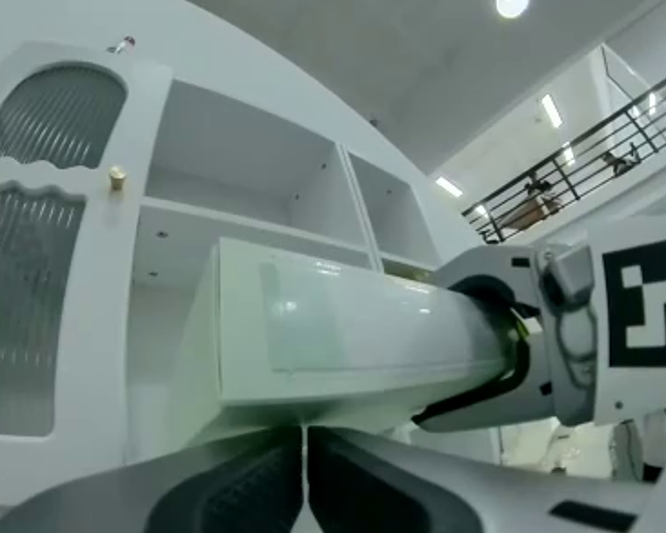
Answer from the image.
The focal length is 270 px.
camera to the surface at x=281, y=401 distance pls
Looks like 6.9 centimeters.
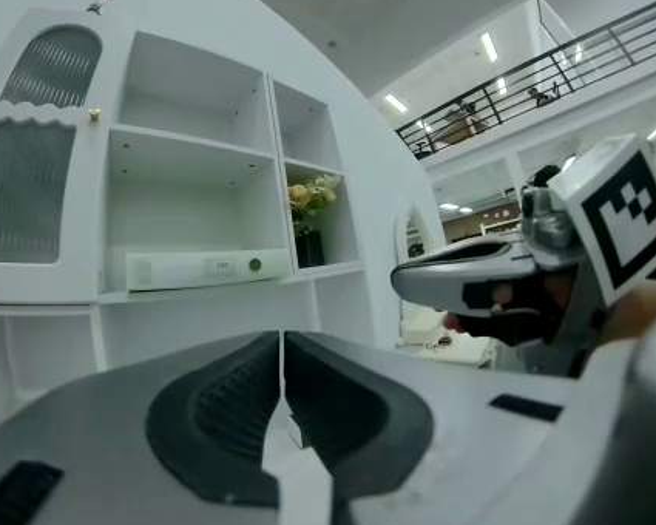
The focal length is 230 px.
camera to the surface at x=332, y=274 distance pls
Looks like 66.8 centimeters.
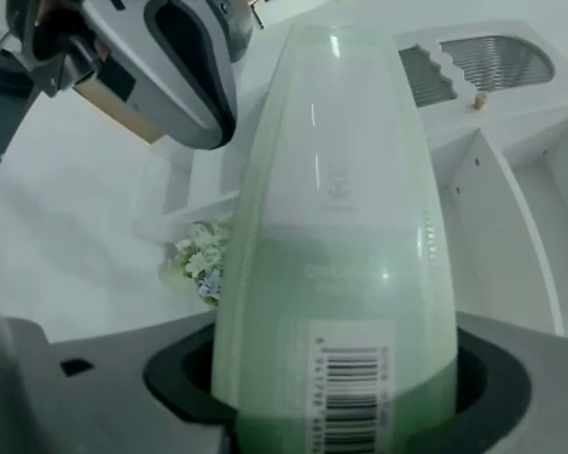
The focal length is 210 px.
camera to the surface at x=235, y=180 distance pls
Looks like 63.2 centimeters.
